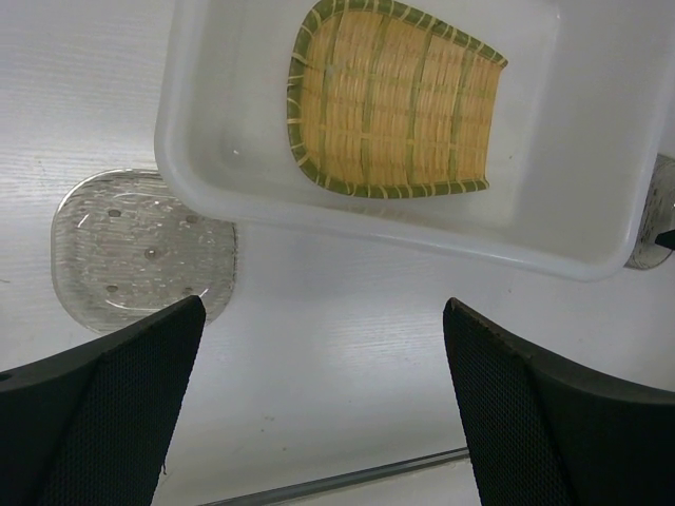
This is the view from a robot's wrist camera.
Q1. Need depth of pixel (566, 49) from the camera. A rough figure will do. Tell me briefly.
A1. Roughly 45 cm.

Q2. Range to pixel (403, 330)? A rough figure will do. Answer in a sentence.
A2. I'd estimate 45 cm.

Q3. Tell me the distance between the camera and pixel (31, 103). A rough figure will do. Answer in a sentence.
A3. It's roughly 32 cm from the lens.

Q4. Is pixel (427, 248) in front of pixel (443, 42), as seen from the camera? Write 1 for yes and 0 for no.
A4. 1

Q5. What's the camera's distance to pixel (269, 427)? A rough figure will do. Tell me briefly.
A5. 43 cm.

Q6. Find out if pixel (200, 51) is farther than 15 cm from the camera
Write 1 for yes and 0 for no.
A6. 1

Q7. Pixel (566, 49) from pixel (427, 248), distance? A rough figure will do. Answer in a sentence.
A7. That's roughly 32 cm.

